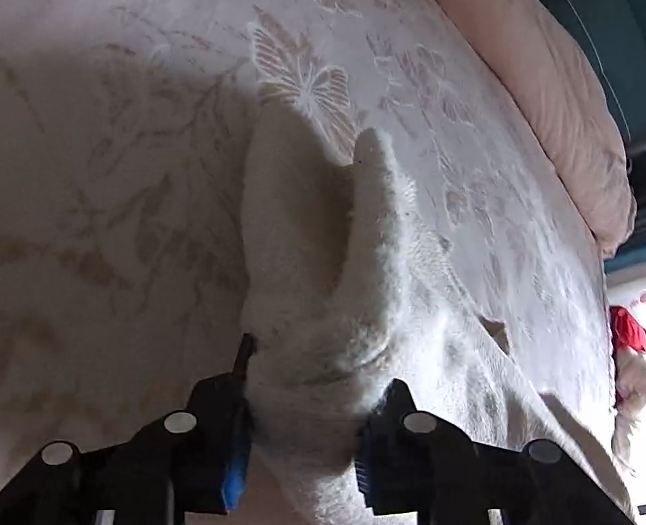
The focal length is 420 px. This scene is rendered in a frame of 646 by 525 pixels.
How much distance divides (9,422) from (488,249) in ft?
1.683

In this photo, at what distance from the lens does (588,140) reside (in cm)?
113.0

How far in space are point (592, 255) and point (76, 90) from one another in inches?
63.26

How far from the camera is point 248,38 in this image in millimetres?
284

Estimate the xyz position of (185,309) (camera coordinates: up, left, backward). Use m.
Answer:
(-0.024, 0.068, -0.197)

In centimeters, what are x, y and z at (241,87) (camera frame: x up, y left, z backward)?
(12.1, 5.6, -26.5)

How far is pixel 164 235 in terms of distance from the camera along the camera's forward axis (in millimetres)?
198

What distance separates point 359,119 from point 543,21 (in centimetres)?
117.9

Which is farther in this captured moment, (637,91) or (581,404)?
(637,91)

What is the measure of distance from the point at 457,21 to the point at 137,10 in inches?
32.45

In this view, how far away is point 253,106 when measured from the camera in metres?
0.268

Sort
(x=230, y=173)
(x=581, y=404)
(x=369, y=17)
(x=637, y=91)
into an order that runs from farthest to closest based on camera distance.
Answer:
1. (x=637, y=91)
2. (x=581, y=404)
3. (x=369, y=17)
4. (x=230, y=173)

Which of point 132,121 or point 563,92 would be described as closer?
point 132,121

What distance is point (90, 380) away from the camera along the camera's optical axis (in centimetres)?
15.3

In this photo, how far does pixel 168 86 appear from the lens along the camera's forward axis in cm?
22.0

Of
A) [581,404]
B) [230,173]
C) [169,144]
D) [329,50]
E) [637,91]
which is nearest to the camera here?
[169,144]

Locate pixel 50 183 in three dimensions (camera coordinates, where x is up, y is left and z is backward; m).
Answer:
(0.034, 0.124, -0.157)

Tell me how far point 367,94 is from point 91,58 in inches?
10.75

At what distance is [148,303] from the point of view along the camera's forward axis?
0.183 metres

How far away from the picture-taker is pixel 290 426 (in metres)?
0.091

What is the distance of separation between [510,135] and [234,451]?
0.872 m

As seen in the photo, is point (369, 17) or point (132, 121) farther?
point (369, 17)

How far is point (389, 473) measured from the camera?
7.0cm
